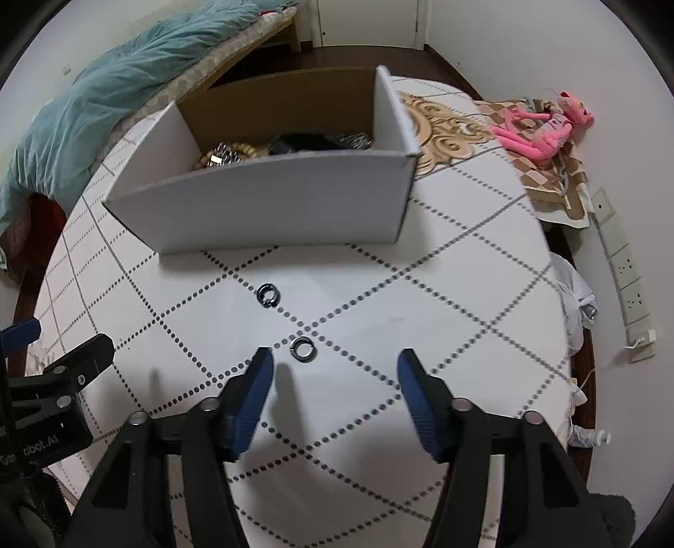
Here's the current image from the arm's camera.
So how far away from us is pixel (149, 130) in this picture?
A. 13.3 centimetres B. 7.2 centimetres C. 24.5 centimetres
A.
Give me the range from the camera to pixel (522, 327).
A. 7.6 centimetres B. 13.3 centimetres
B.
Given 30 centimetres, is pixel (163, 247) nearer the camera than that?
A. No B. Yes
B.
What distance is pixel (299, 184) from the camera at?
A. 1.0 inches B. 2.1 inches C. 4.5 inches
C.
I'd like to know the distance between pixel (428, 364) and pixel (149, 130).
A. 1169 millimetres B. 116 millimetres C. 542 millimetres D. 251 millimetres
D.
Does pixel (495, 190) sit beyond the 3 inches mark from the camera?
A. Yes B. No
A.
